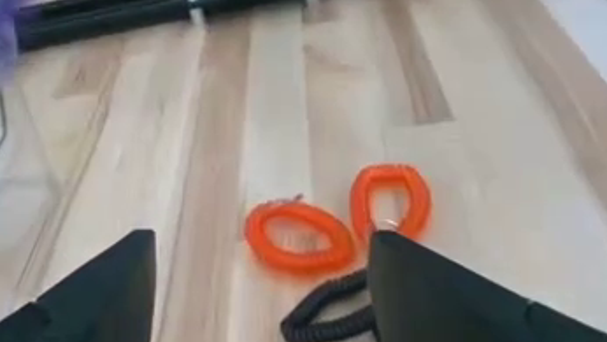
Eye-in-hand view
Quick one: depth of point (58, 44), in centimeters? 56.7 cm
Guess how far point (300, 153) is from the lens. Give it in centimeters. 37.0 cm
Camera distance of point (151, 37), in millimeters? 538 mm
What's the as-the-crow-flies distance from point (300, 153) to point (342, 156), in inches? 1.1 in
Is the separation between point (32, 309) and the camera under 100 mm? yes
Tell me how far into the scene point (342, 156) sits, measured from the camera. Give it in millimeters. 362 mm
